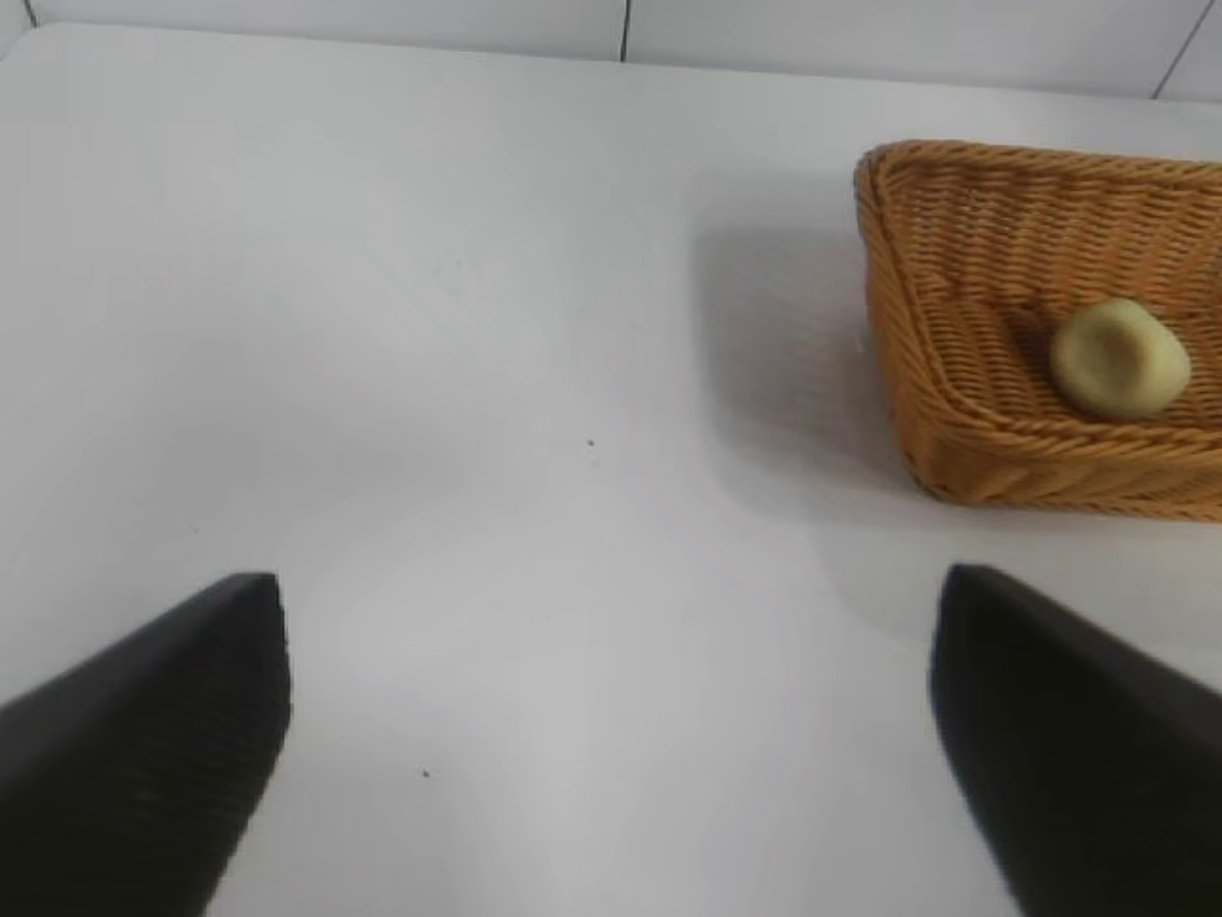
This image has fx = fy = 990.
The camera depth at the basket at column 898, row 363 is 42.8 centimetres.
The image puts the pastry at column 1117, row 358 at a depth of 47.5 centimetres.
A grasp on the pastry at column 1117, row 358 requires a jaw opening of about 6.3 centimetres.
